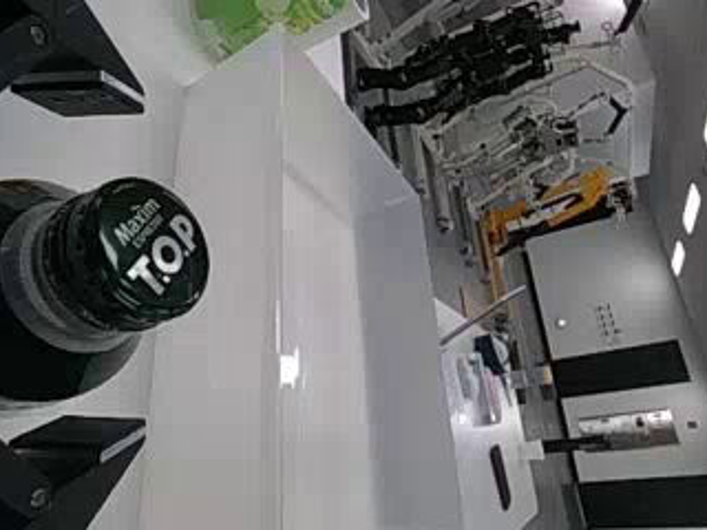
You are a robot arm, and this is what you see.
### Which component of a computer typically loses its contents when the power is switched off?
Random-access memory (RAM).

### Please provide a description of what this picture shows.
The picture shows a sideways view of a laboratory, with a dark-capped bottle between two black gripper fingers, white panels in the middle, and robotic equipment and a desk in the background.

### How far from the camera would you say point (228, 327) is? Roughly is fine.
246 millimeters

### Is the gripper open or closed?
It is open.

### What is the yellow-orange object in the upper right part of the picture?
It appears to be a piece of robotic equipment, possibly a robot arm.

